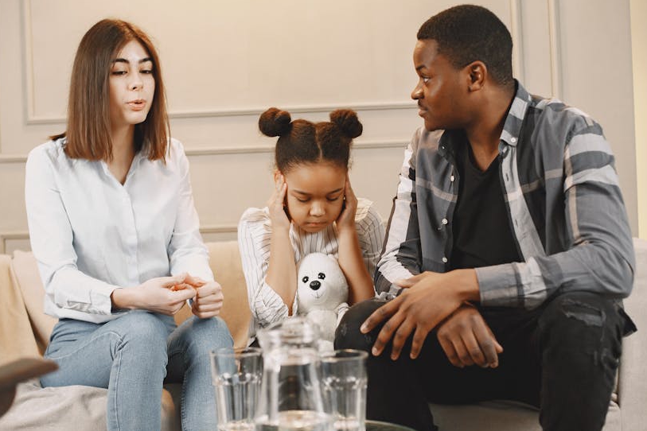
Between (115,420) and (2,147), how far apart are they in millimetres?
1611

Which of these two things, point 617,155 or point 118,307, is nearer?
point 118,307

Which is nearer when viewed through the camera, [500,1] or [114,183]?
[114,183]

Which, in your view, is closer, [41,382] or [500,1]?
[41,382]

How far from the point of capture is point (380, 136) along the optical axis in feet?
9.61

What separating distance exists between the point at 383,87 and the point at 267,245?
96 cm

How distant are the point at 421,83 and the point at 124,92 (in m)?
0.73

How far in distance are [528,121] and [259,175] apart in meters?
1.27

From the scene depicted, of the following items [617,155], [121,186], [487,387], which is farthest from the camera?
[617,155]

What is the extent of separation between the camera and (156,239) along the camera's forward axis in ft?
6.92

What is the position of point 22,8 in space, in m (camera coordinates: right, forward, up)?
(-1.07, 2.93, 0.74)

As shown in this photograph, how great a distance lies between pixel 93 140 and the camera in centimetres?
201

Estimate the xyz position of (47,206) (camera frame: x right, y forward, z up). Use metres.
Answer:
(-0.67, 1.99, 0.02)

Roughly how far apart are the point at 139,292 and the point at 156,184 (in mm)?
371

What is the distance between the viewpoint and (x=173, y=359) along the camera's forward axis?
1.92 m

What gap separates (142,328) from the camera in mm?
1755

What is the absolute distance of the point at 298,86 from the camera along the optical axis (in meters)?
2.93

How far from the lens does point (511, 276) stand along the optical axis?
1.58 metres

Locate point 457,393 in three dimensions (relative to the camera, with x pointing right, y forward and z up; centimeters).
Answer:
(29, 176, -38)

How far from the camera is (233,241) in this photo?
8.62ft

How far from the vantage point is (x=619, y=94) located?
9.51 feet

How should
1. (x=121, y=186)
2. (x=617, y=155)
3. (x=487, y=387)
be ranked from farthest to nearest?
(x=617, y=155), (x=121, y=186), (x=487, y=387)

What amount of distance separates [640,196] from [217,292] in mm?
1845
